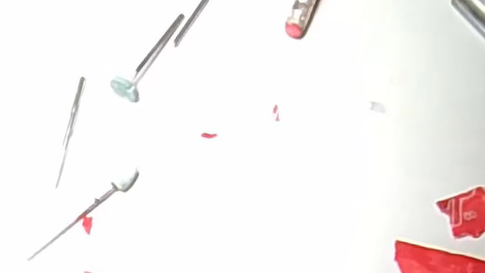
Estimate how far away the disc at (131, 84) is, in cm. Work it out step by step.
Edges: (181, 13), (131, 102)
Physical size ≈ 3.7 cm
Apparent size = √((181 - 131)² + (102 - 13)²) = 102 px
Focal length ≈ 650 px
Distance from the camera = focal length × physical size / apparent size = 650 × 3.7 / 102 = 23.6 cm
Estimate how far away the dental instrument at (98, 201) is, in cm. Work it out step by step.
Edges: (27, 258), (138, 178)
Physical size ≈ 4.6 cm
Apparent size = √((138 - 27)² + (258 - 178)²) = 137 px
Distance from the camera = focal length × physical size / apparent size = 650 × 4.6 / 137 = 21.8 cm
